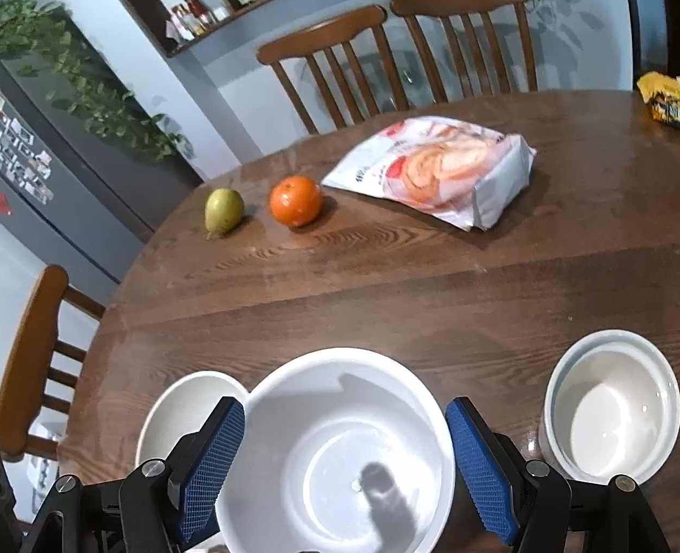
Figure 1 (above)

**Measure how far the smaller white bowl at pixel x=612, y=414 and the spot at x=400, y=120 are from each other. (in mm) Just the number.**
449

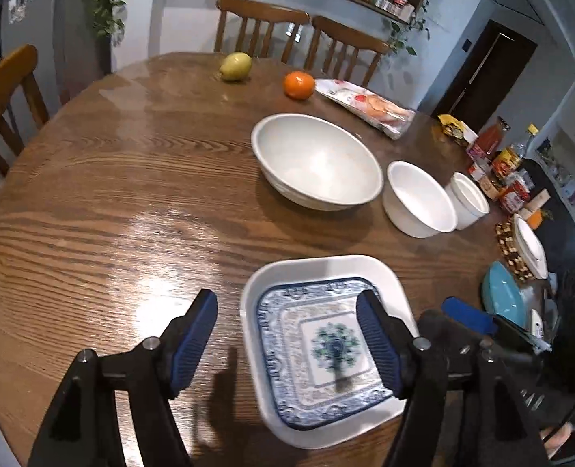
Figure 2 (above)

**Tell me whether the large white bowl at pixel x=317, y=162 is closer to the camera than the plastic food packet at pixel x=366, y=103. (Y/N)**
Y

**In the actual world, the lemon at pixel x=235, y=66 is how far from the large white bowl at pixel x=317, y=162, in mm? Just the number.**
264

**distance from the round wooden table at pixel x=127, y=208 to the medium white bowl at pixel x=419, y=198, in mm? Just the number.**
364

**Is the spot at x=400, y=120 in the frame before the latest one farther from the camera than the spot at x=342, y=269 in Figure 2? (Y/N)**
Y

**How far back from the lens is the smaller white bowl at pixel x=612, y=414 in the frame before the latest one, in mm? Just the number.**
145

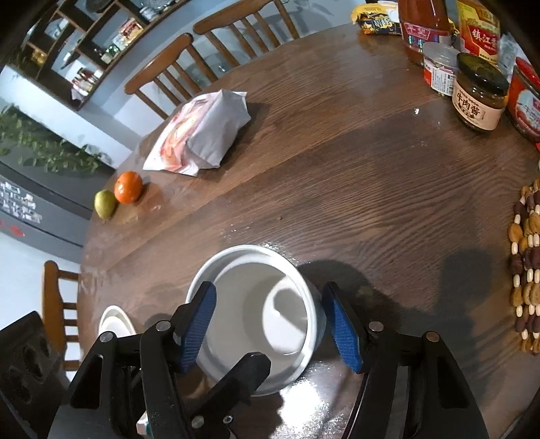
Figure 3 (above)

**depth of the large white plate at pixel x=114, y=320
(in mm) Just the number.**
173

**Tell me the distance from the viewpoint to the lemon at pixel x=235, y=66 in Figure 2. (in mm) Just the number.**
370

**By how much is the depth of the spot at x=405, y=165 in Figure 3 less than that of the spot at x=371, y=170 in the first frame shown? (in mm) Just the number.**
207

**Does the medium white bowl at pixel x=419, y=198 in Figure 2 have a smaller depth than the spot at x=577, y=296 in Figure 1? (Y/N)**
N

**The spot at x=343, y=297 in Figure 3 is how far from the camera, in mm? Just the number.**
96

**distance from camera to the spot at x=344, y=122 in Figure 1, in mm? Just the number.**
1086

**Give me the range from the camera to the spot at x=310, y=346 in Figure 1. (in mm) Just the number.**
279

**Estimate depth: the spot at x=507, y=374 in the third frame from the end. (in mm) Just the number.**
199

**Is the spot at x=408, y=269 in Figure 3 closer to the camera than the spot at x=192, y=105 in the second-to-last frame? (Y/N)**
Y

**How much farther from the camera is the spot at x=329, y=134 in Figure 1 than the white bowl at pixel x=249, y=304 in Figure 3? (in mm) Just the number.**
364

